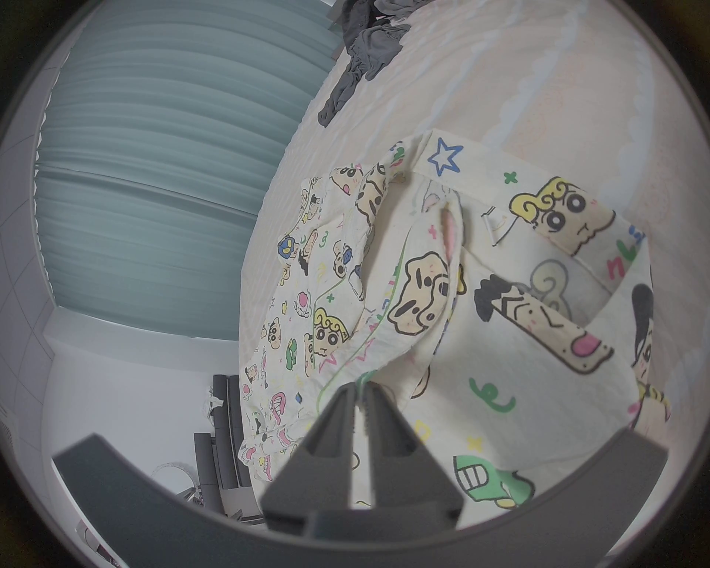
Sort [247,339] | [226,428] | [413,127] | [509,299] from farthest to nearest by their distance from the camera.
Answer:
[226,428] > [247,339] > [413,127] > [509,299]

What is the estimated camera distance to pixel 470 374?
0.073 meters

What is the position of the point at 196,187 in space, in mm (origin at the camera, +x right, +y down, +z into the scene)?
(-1146, -701, 1048)

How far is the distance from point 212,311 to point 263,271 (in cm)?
178.5

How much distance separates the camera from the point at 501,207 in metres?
0.078

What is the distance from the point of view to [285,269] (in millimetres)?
324

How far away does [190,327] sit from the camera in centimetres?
174.6

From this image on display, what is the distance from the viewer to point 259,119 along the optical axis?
0.949 metres

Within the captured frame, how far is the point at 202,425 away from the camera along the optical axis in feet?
4.403

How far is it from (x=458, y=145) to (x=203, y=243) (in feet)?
6.026

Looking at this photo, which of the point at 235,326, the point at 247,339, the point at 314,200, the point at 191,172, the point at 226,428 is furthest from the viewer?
the point at 235,326

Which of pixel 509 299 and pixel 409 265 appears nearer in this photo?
pixel 509 299

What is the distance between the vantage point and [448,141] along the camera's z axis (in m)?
0.094

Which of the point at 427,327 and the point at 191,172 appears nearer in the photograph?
the point at 427,327

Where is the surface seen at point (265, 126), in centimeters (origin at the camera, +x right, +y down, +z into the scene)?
(-60.7, -107.2, 99.8)

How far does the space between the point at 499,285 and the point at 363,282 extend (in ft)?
0.325

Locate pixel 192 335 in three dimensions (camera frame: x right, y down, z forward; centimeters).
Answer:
(-193.9, 60.9, 182.5)

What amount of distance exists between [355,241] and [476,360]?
11.2cm

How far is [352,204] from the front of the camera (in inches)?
6.28

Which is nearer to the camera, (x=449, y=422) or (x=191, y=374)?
(x=449, y=422)

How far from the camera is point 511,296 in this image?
6.8cm

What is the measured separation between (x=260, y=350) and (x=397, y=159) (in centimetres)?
43.1

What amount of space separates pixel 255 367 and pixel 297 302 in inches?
10.05
